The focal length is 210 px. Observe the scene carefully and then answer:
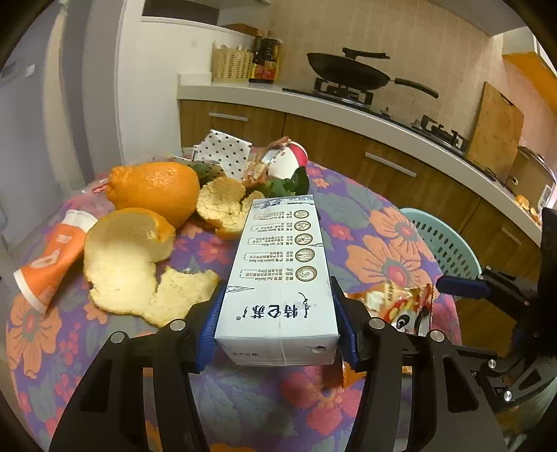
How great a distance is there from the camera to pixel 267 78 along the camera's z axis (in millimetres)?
832

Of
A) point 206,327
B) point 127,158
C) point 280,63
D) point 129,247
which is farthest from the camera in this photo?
point 280,63

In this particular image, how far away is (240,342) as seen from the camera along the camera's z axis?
0.08 m

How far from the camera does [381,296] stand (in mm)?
141

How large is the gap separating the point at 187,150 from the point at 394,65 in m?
0.99

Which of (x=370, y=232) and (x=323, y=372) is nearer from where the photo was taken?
(x=323, y=372)

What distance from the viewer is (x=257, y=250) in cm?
12.9

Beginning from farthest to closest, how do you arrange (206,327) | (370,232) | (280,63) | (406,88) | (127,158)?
1. (280,63)
2. (406,88)
3. (127,158)
4. (370,232)
5. (206,327)

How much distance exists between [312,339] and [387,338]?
0.101ft

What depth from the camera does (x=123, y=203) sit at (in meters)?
0.15

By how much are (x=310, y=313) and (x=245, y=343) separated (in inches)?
1.22

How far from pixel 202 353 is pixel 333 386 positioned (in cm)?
11.2

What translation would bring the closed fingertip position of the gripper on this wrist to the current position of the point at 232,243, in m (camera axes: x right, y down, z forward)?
(-0.047, -0.022, 0.086)

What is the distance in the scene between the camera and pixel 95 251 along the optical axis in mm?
136

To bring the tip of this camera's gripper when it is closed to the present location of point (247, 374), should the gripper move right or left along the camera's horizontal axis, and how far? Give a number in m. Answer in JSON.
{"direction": "left", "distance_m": 0.022}

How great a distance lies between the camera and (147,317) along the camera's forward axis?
135 millimetres

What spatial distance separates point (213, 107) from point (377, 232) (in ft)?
1.95

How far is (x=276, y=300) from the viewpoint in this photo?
0.10 meters

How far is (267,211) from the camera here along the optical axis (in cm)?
16.5

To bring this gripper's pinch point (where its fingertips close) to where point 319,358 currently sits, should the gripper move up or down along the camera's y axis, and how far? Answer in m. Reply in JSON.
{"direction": "down", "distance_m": 0.030}

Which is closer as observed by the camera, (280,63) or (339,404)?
(339,404)

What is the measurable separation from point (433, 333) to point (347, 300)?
44mm

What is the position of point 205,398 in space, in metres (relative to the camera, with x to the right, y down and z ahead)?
(-0.050, 0.115, 0.107)

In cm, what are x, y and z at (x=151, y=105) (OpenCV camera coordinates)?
(-39.3, -38.5, 49.3)

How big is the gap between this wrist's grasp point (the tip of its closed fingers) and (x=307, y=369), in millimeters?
71

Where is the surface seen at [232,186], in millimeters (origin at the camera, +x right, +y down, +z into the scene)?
(-52, -49, 232)

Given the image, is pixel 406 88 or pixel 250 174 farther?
pixel 406 88
